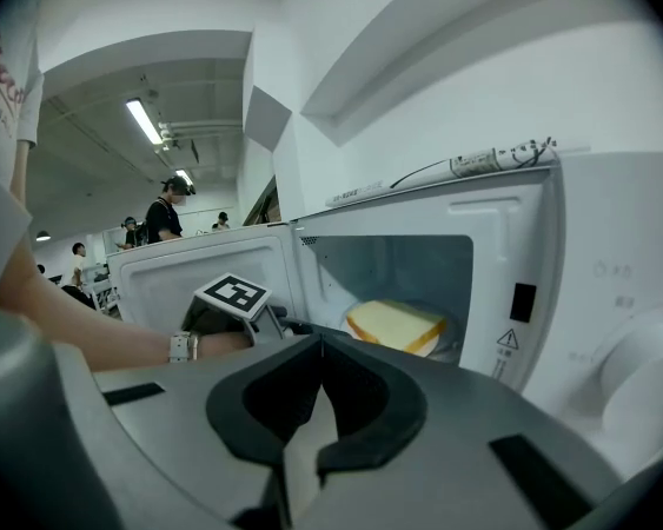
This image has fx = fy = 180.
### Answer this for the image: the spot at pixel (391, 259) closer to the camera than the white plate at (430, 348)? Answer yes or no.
No.

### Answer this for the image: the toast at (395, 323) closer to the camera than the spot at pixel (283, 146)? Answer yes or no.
Yes.

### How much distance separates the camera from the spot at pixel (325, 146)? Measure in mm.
654 millimeters or so.

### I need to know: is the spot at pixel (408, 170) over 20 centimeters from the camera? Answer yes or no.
Yes.

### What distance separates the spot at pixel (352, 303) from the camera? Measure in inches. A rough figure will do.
Around 16 inches.

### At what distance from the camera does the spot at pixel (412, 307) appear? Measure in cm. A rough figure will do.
Somewhere near 29 centimeters.

